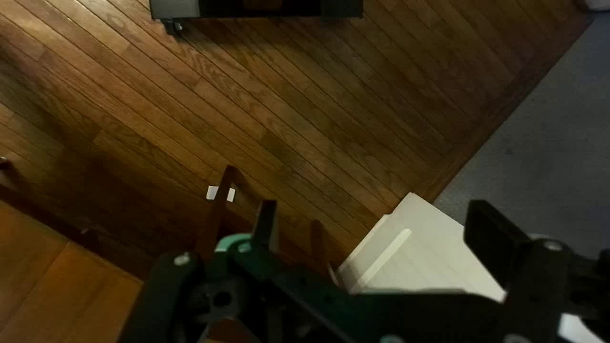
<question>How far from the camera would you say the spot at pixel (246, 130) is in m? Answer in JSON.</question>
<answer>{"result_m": 1.26}</answer>
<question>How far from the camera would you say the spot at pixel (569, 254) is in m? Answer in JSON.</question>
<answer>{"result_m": 0.11}</answer>
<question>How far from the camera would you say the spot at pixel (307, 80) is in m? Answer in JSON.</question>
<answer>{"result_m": 1.24}</answer>
